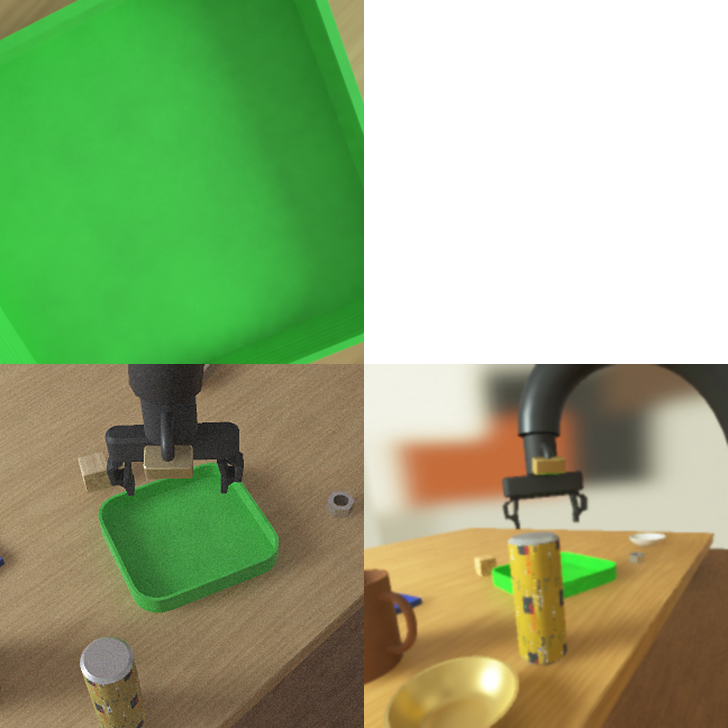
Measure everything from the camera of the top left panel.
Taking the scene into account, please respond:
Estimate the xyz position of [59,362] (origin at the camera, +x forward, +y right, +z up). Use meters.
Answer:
(0.229, -0.066, -0.097)

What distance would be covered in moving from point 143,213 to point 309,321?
0.343 feet

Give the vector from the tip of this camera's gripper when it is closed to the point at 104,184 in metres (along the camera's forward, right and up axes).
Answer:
(0.103, -0.033, 0.029)

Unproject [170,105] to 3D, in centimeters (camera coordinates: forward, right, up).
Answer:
(19.6, -0.5, 3.5)

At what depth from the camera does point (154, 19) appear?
18.7 centimetres

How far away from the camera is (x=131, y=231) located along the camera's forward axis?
0.211m

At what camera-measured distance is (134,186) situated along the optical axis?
0.674ft

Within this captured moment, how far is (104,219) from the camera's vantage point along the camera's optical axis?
209 millimetres

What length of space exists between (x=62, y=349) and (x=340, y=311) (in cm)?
14.8

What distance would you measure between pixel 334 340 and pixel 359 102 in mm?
112

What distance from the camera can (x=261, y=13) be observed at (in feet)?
0.614

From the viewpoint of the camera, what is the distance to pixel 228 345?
229 millimetres

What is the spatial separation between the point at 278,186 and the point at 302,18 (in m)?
0.077

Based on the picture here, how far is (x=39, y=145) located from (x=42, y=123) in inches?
0.41

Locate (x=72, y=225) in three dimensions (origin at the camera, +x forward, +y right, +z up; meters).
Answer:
(0.210, -0.054, -0.021)

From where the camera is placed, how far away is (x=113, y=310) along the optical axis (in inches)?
8.74

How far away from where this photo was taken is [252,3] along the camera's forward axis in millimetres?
186

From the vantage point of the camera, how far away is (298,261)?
0.218m
